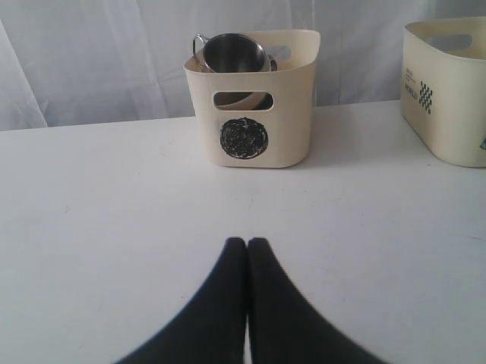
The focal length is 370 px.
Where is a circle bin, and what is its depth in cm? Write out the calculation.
Pixel: (270, 138)
Endpoints: (192, 98), (311, 98)
Span in pixels = 311 − 192 = 119 px
True span ≈ 15.6 cm
Distance from the camera = focal length × true span ÷ span in pixels = 370 × 15.6 ÷ 119 = 48.5 cm
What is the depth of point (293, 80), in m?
0.45
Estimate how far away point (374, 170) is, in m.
0.50
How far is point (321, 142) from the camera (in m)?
0.58
